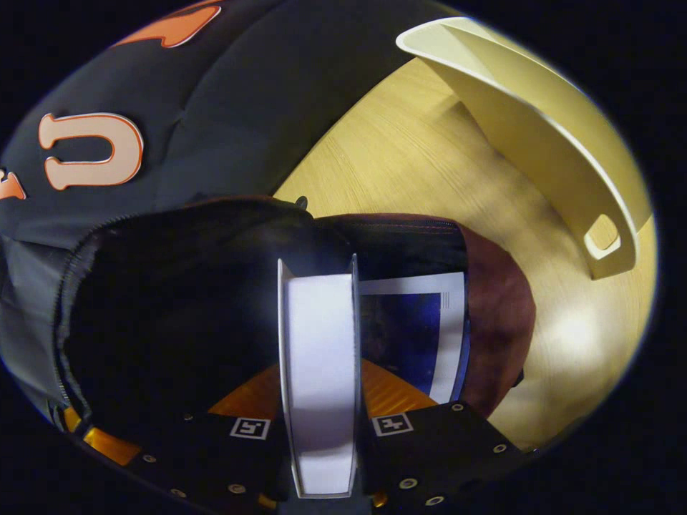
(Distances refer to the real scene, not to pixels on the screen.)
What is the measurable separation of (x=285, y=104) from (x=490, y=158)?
1.425 ft

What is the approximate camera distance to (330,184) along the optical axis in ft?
1.45

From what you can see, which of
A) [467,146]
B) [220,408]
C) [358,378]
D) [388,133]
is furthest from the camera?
[388,133]

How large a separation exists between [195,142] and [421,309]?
0.54 metres

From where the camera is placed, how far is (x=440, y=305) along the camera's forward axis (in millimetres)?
205

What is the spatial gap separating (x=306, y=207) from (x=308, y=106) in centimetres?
28.5

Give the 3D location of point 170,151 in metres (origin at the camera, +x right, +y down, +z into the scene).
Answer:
(-0.359, -0.268, 0.342)

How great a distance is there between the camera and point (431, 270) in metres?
0.22

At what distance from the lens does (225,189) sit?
523mm

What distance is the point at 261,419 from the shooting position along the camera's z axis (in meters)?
0.06

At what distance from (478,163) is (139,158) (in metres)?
0.61

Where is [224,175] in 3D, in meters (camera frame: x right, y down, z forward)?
(-0.287, -0.235, 0.483)

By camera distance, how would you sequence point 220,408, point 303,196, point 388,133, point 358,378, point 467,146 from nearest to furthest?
point 220,408, point 358,378, point 467,146, point 388,133, point 303,196

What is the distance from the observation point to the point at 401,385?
10.1 centimetres

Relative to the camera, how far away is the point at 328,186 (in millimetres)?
442

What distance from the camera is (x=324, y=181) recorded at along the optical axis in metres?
0.46

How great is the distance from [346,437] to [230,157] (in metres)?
0.58

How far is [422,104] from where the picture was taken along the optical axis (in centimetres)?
28.7

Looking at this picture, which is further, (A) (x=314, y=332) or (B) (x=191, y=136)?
(B) (x=191, y=136)

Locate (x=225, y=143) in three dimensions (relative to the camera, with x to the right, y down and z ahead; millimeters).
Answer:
(-253, -296, 410)

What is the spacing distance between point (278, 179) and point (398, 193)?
0.40m

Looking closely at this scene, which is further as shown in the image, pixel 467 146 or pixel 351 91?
pixel 351 91

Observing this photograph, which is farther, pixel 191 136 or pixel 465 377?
pixel 191 136
